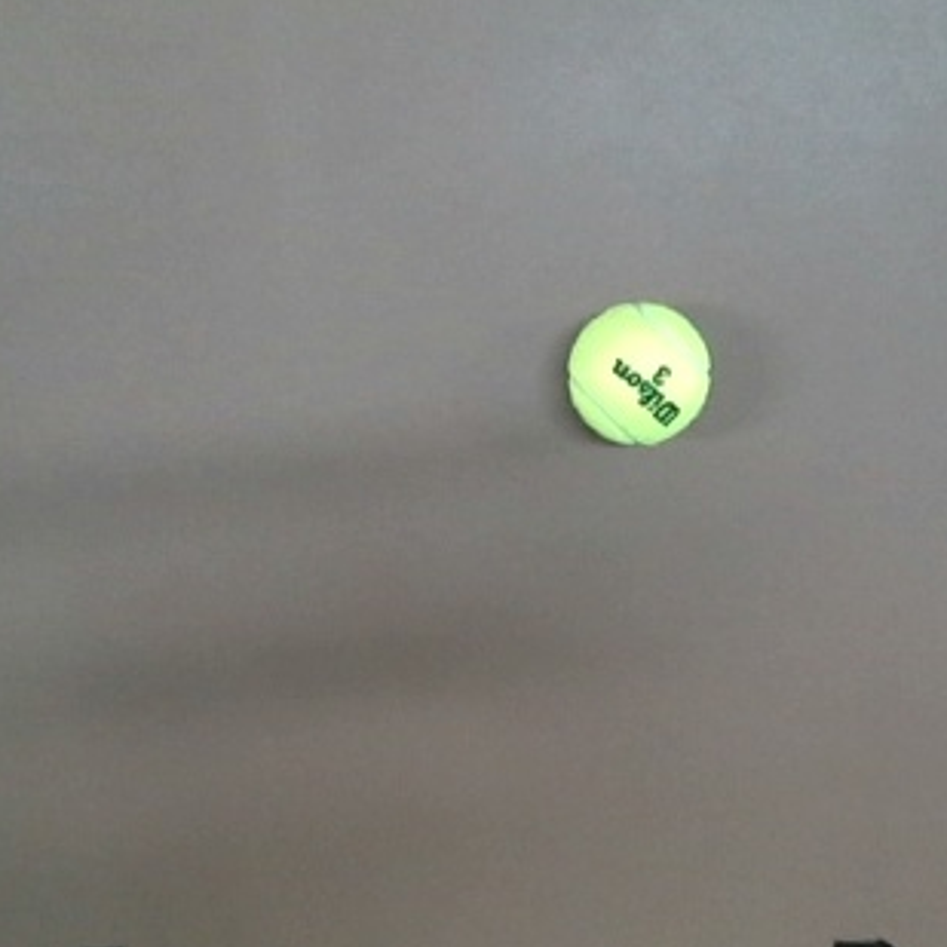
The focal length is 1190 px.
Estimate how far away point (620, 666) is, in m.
0.65
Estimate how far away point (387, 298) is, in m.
0.60
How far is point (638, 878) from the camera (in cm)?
68.2
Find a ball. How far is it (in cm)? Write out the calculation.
Pixel: (638, 360)
Edges: (568, 372), (709, 372)
Apparent span = 709 - 568 = 141 px
True span ≈ 6.6 cm
Distance from the camera = focal length · true span / apparent span = 1190 · 6.6 / 141 = 55.7 cm
